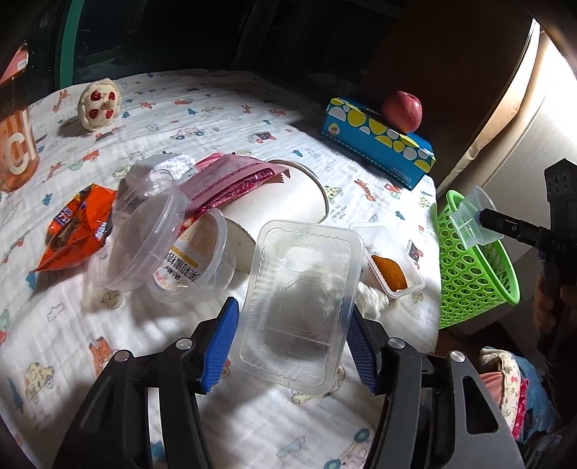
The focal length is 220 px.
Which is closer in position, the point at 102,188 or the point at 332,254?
the point at 332,254

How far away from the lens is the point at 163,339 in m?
0.12

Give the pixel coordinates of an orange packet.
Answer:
(75, 227)

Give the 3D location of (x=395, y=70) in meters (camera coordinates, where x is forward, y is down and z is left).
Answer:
(0.351, -0.409, -0.252)

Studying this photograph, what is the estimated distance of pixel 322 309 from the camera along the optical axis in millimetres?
101

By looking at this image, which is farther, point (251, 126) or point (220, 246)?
point (251, 126)

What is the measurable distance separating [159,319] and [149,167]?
0.405ft

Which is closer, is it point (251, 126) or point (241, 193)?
point (241, 193)

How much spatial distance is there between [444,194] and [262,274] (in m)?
1.05

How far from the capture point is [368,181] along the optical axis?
0.34 m

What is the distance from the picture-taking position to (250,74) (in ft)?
1.87

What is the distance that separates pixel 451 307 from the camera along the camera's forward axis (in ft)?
1.02

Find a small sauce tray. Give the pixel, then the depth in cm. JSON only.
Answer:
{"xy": [390, 267], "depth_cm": 19.4}

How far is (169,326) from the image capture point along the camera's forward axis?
129 mm

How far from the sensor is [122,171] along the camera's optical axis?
0.629ft

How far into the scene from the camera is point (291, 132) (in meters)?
0.37

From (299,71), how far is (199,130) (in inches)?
20.75

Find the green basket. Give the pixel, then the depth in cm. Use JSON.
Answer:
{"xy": [472, 274], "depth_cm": 25.8}

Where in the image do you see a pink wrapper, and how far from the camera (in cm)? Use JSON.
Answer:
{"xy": [230, 180], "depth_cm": 14.4}

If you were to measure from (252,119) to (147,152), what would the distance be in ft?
0.69

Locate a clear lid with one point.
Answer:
[144, 231]

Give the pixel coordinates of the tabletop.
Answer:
(72, 324)

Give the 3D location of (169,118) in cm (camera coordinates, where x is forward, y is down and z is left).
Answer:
(28.8, -21.3, 19.8)
